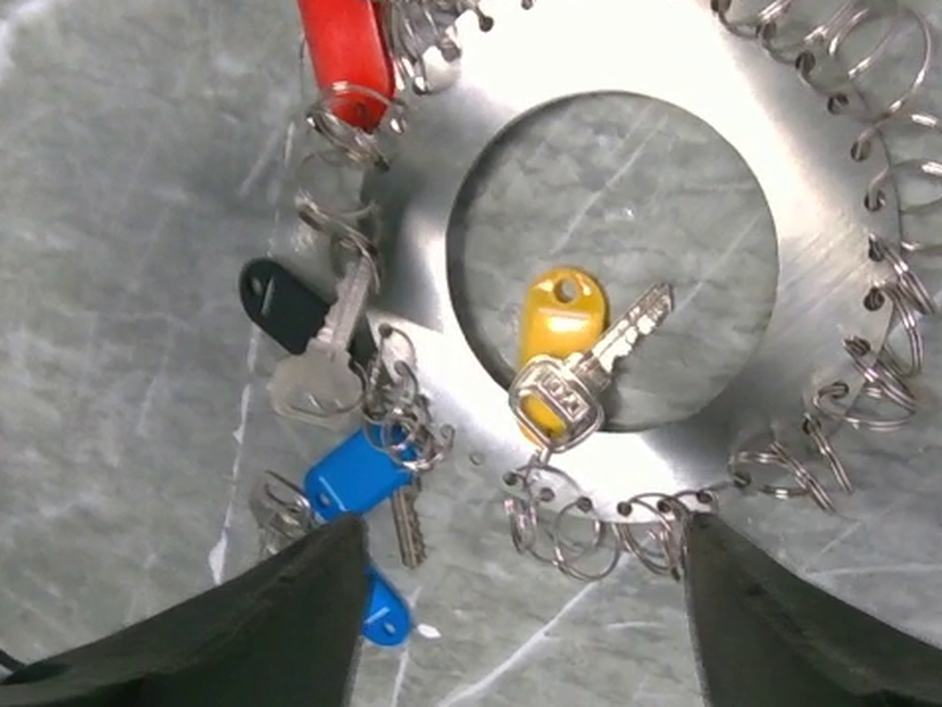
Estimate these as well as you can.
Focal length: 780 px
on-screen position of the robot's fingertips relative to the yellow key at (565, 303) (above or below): Below.
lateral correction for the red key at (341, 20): Left.
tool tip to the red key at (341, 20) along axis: 0.129 metres.
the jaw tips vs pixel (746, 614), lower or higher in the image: Higher.
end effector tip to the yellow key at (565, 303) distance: 0.080 metres.
